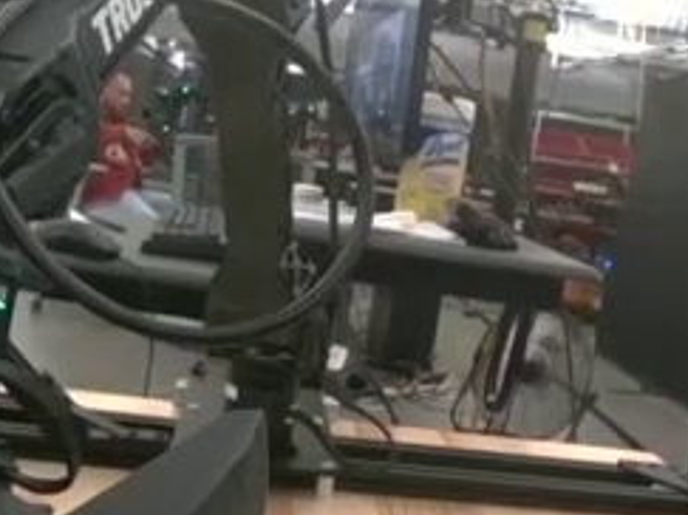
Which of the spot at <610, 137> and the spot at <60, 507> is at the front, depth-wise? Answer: The spot at <60, 507> sits closer.
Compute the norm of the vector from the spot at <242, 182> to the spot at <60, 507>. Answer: Just about 9.6 inches.
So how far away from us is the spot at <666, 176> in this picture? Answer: Maybe 186.8 inches.
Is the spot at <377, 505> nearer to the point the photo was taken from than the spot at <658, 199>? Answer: Yes.
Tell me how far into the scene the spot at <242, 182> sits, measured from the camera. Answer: The spot at <242, 182> sits about 24.4 inches away.
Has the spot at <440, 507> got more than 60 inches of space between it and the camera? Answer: No.
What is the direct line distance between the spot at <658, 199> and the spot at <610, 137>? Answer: Estimated: 24.2 inches.
